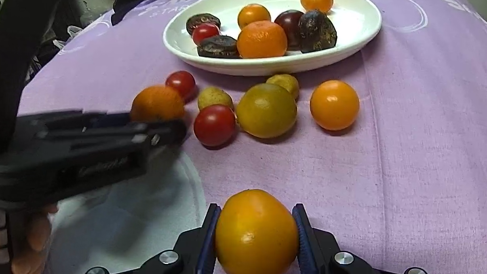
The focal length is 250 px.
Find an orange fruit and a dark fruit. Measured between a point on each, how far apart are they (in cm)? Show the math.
Orange fruit: pixel (256, 234), depth ≈ 9.0 cm
Dark fruit: pixel (317, 31), depth ≈ 20.1 cm
Difference across the image ≈ 14.6 cm
Depth difference = 20.1 - 9.0 = 11.1 cm
Distance = √(difference across the image² + depth difference²) = √(14.6² + 11.1²) = 18.3 cm
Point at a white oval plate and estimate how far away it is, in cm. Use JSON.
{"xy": [355, 17], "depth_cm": 26.2}
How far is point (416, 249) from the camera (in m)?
0.110
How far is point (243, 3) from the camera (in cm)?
33.3
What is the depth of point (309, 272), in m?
0.079
